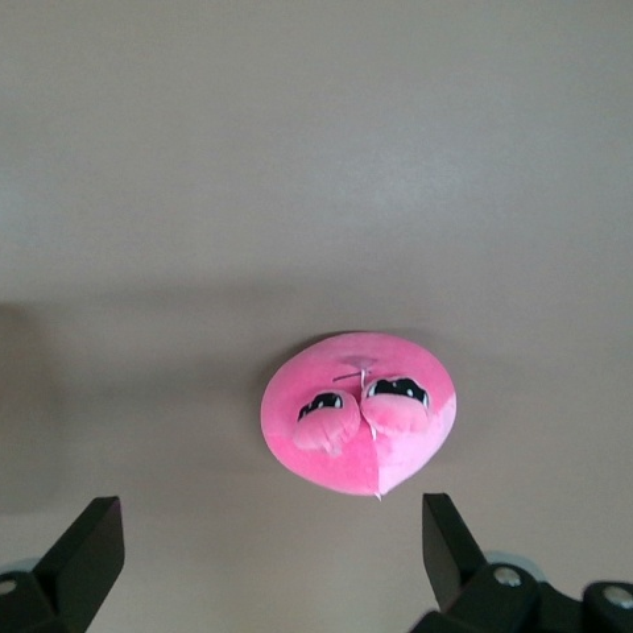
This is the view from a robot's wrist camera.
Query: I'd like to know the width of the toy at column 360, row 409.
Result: 6.7in.
